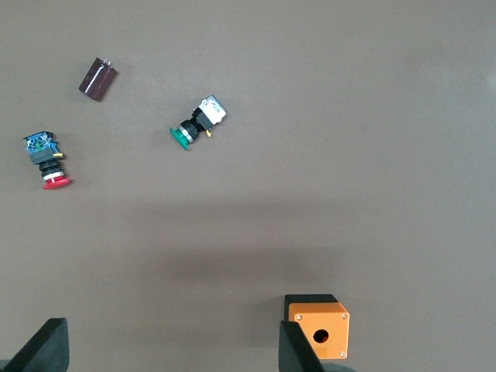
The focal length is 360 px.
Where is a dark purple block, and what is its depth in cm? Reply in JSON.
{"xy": [96, 84], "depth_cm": 49.0}
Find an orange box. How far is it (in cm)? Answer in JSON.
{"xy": [323, 319], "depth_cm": 50.0}
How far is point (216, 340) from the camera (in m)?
0.570
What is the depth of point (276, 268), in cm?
55.0
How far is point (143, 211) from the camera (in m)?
0.539
